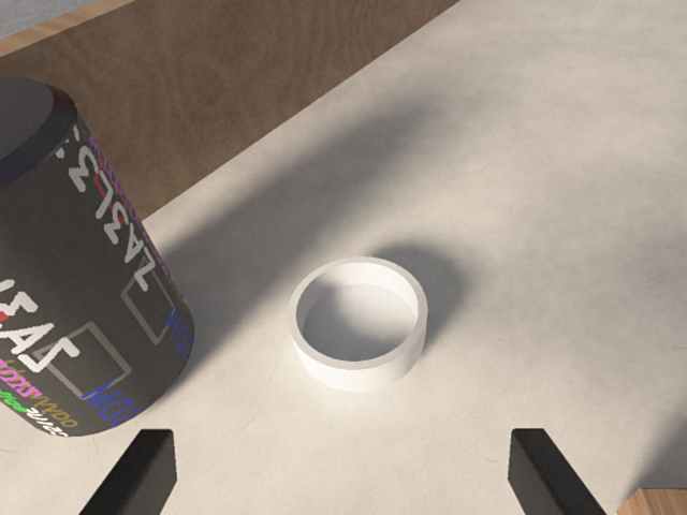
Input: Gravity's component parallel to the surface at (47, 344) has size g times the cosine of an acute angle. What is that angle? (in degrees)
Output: About 0°.
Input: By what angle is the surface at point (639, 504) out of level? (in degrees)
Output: About 89°.
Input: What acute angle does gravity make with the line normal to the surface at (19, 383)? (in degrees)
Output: About 90°.
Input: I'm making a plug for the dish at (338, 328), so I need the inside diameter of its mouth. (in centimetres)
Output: About 5 cm.
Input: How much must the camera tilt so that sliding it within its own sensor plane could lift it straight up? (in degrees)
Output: About 46°.
